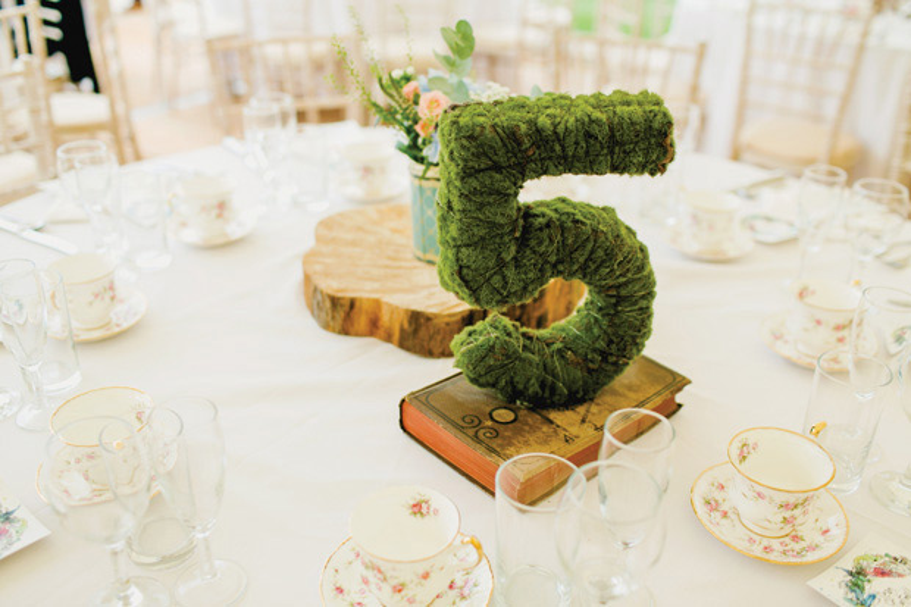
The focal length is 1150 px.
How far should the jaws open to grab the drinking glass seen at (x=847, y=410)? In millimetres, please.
67
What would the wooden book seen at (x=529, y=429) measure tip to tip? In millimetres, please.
246
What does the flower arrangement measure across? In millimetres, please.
175
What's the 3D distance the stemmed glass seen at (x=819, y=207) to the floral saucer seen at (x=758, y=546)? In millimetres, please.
493
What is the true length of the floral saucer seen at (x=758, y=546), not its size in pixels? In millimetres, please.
133
